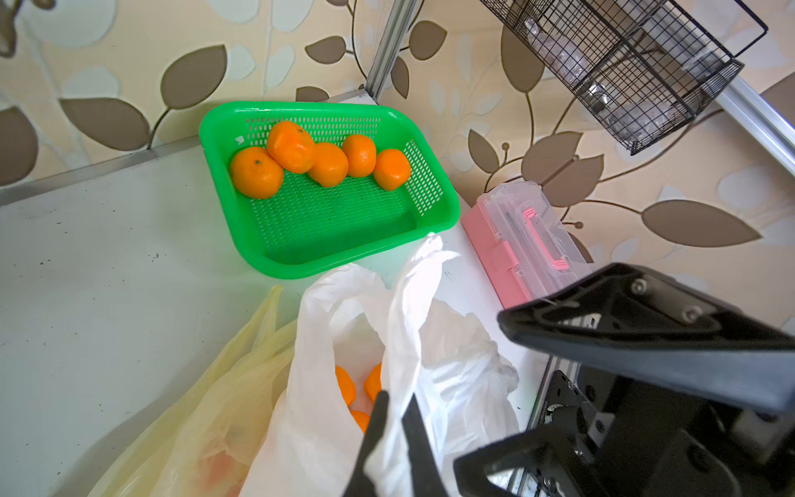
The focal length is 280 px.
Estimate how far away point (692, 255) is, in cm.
51.7
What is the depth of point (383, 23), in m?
0.616
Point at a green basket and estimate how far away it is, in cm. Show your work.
Pixel: (302, 232)
Opposite edges: (306, 102), (358, 258)
Size in the image = √((358 - 306)² + (258 - 102)²) = 164 px
Real size ≈ 26.1 cm
Distance from the camera = focal length · real size / size in the image = 280 · 26.1 / 164 = 44.6 cm
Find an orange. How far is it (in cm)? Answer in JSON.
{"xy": [255, 171], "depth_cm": 41.1}
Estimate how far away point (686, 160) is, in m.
0.465
